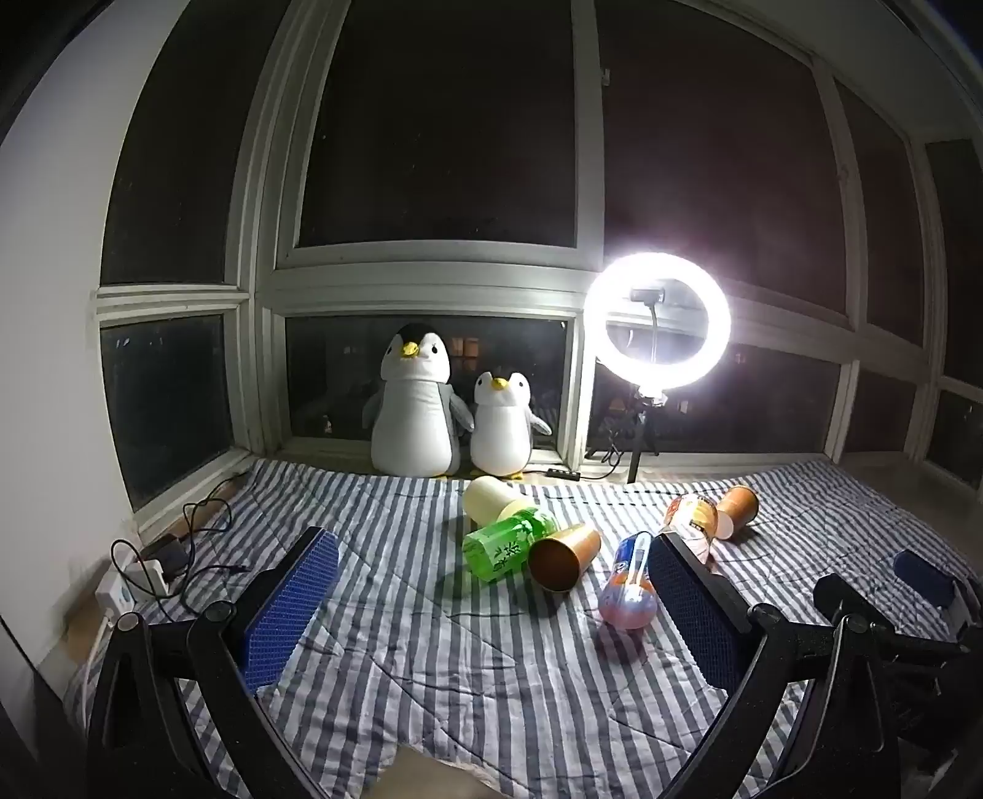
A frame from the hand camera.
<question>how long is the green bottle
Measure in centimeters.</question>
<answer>approximately 13.0 centimeters</answer>
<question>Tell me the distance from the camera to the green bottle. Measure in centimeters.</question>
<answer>approximately 43.5 centimeters</answer>
